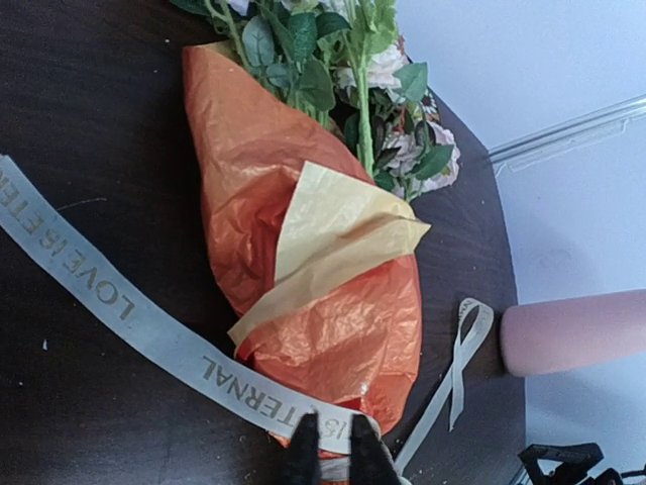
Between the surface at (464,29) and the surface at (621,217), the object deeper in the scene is the surface at (621,217).
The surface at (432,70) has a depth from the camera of 50.3 centimetres.
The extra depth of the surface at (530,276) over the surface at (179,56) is 48.5 centimetres.
